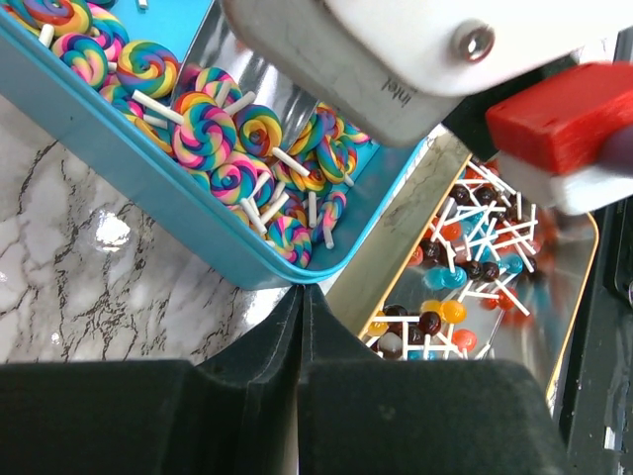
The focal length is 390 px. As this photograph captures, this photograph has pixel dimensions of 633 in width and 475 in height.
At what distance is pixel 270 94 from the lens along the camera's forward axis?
176 mm

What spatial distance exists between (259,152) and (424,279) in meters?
0.120

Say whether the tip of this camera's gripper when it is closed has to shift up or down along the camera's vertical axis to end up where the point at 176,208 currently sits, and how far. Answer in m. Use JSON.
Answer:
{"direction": "up", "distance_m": 0.031}

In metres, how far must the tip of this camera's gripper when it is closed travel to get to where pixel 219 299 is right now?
0.046

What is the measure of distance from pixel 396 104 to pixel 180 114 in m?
0.121

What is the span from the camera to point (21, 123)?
14.6 cm

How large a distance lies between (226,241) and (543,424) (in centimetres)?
11.6

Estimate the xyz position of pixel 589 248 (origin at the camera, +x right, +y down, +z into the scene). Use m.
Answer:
(0.179, 0.004, 0.254)

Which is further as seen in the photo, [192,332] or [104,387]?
[192,332]

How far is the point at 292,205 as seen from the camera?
0.181 metres

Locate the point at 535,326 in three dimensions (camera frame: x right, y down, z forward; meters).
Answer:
(0.144, 0.056, 0.256)

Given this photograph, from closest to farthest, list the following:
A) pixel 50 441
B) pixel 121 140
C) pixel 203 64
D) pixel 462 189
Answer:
pixel 50 441
pixel 121 140
pixel 203 64
pixel 462 189

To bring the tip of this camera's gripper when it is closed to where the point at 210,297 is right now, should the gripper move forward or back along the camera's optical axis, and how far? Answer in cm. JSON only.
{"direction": "forward", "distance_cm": 2.3}

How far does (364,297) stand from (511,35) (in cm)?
12.9

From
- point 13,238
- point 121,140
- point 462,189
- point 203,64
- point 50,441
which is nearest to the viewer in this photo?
point 50,441

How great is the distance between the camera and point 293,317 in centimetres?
10.9

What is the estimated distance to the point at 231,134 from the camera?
0.162 metres

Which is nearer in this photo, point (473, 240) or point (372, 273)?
point (372, 273)

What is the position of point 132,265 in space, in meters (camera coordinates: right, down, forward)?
(-0.077, 0.010, 0.158)

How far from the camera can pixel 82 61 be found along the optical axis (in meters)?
0.142

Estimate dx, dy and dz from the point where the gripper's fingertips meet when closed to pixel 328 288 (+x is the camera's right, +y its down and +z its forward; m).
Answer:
(0.011, 0.005, 0.049)

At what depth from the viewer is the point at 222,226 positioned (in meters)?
0.126

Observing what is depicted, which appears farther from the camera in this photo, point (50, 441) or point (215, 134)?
point (215, 134)

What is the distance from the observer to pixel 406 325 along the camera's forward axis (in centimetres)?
20.0

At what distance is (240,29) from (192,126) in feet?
0.365

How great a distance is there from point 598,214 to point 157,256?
0.396 m

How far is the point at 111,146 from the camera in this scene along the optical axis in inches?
4.91
